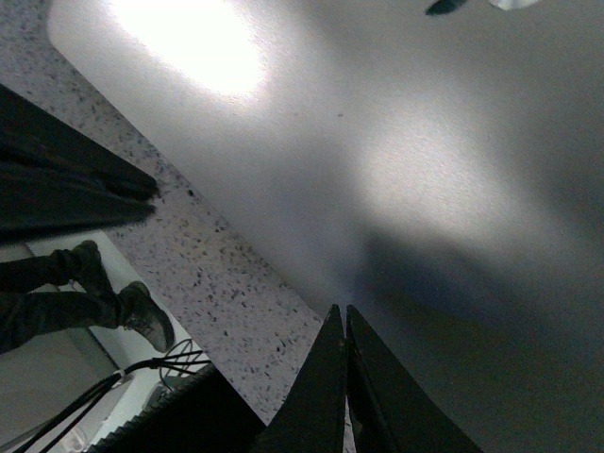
[INFO] camera depth of pixel (442, 69): 9.5 centimetres.
[INFO] pixel (291, 125) depth (from camera): 11.9 centimetres.
[INFO] closer to viewer pixel (308, 18) vs pixel (486, 90): Pixel (486, 90).
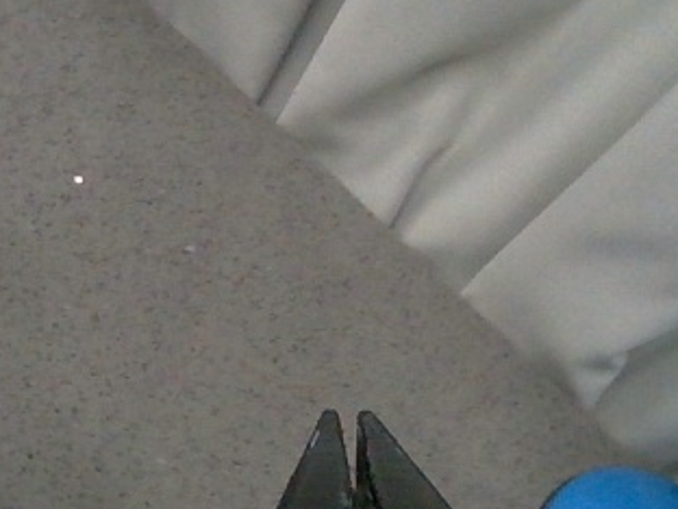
[INFO] camera depth of pixel (392, 462): 8.9 centimetres.
[INFO] pixel (118, 373) depth (from camera): 38.3 centimetres.
[INFO] closer to viewer pixel (220, 109) vs pixel (355, 344): Pixel (355, 344).
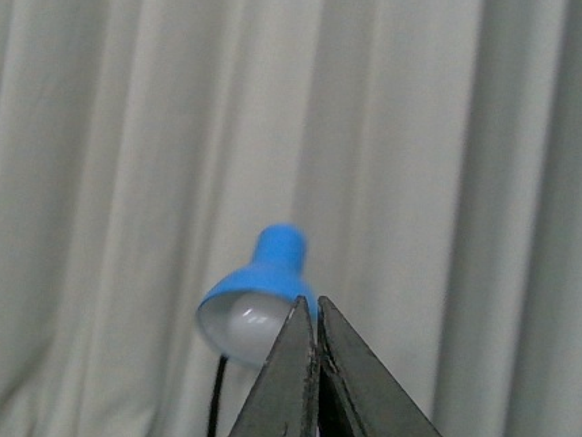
[INFO] camera depth of pixel (524, 403): 71.9 centimetres.
[INFO] pixel (399, 373) depth (from camera): 66.9 centimetres.
[INFO] closer to viewer pixel (202, 0) vs pixel (316, 350): Pixel (316, 350).
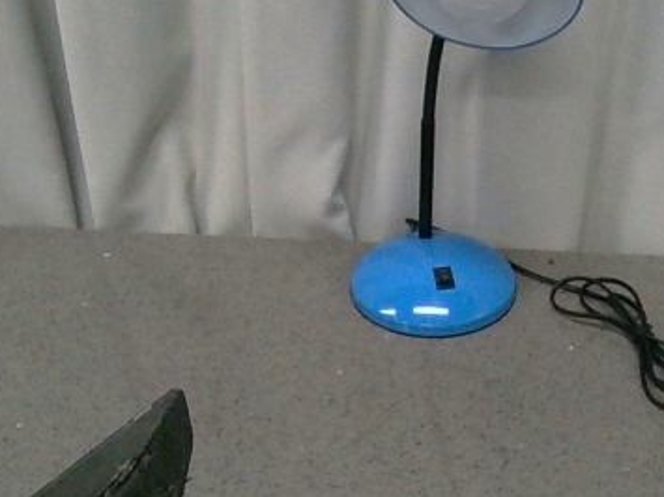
[INFO] camera depth of pixel (631, 116): 60.5 centimetres.
[INFO] pixel (640, 301) depth (from camera): 55.1 centimetres.
[INFO] closer to viewer pixel (47, 380) vs pixel (0, 290): Pixel (47, 380).
